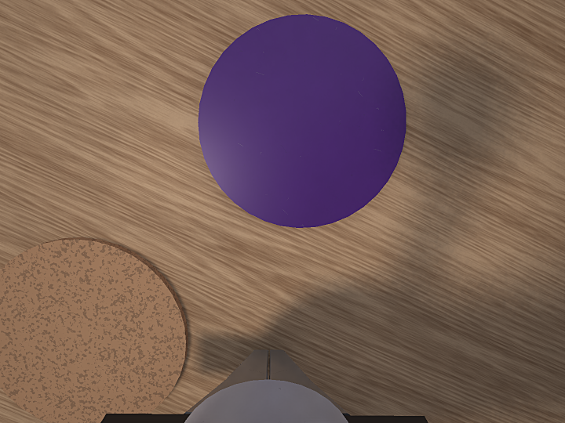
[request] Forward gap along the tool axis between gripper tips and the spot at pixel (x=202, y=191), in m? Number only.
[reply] 0.005
